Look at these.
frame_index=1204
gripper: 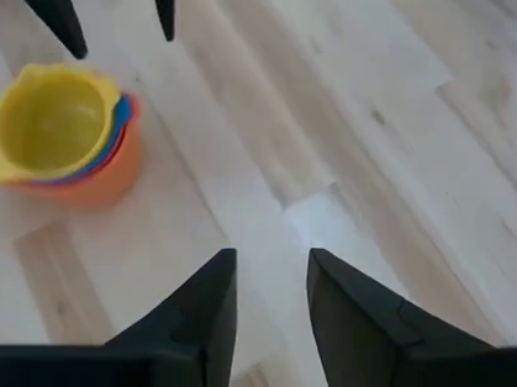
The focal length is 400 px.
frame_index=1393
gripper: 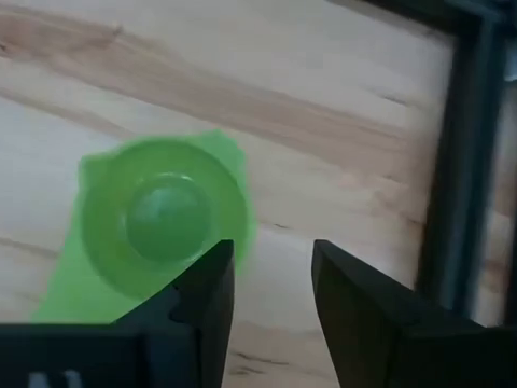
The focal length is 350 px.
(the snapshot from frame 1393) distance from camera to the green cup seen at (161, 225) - 153 millimeters
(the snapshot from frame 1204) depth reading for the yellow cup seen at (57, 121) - 259 millimeters
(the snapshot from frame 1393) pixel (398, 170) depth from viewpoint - 200 millimeters
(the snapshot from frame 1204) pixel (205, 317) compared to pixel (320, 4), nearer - pixel (205, 317)
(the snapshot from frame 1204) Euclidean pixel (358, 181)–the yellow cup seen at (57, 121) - 215 millimeters
